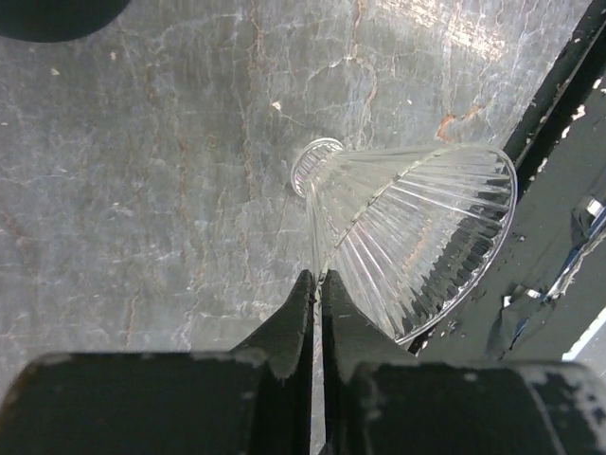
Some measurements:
> Taking point <26, 155> as the closer one, how much farther is point <572, 281>?
2.6 inches.
> When you look at this photo, can you tell me which of the two, point <598, 212> or point <66, 73>, is positioned farther away from the camera that took it?
Point <598, 212>.
> Could you estimate how far point <598, 422> is from the camera?
1.1 inches.
